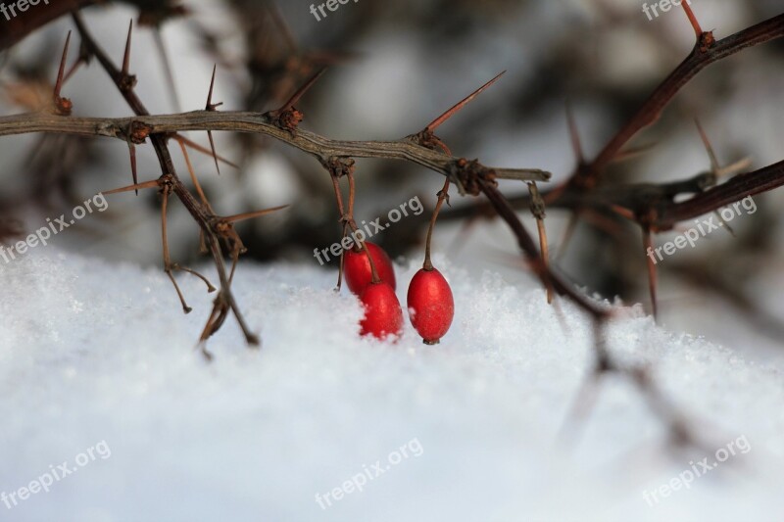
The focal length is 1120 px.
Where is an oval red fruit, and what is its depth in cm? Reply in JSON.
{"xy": [430, 305], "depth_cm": 14.9}
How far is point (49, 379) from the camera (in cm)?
15.8
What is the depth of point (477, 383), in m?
0.16
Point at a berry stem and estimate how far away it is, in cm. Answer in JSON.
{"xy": [357, 228], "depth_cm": 14.6}
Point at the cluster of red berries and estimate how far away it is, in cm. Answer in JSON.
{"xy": [387, 303], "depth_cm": 15.1}
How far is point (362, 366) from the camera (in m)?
0.16
